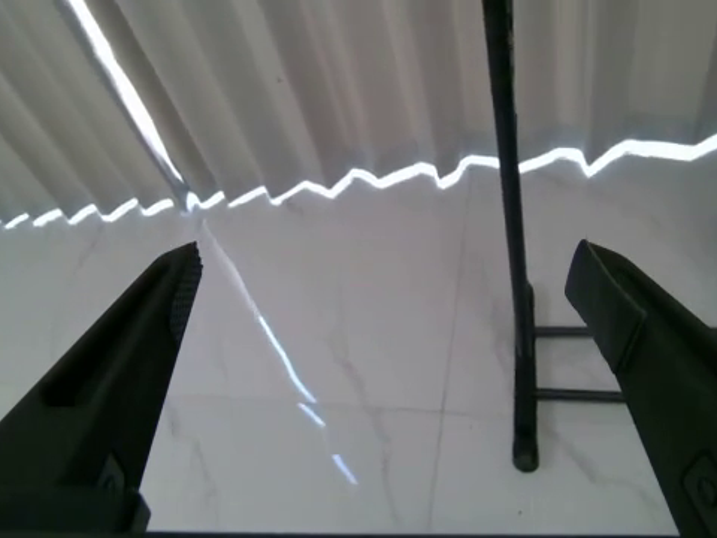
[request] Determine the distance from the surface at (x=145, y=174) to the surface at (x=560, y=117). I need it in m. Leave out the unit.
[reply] 1.267
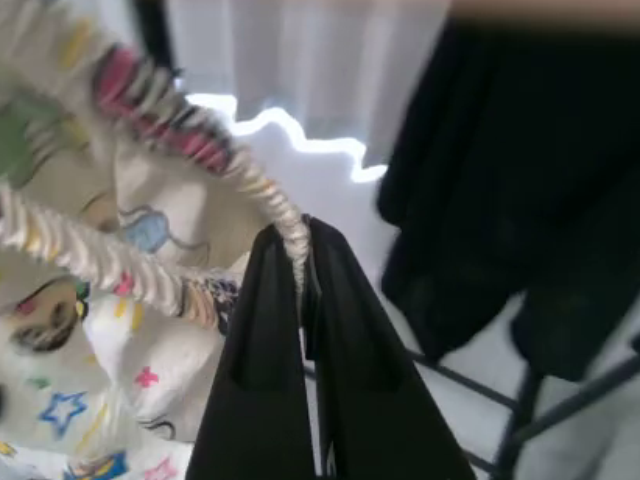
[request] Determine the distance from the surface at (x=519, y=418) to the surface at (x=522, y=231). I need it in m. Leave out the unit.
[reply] 0.711
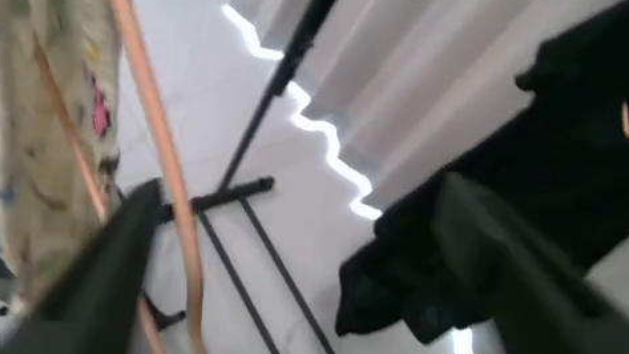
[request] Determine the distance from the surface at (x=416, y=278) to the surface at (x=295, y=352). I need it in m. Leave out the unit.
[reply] 0.601
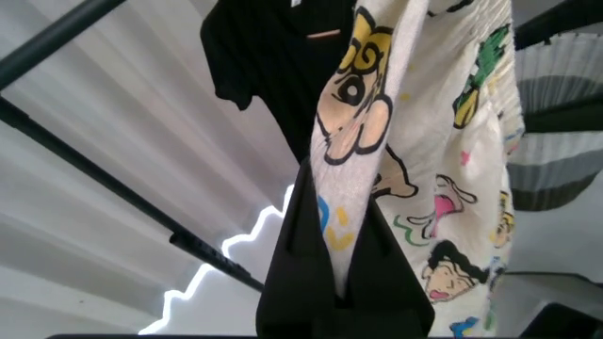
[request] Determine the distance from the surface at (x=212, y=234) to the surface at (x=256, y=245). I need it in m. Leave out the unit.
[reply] 0.219
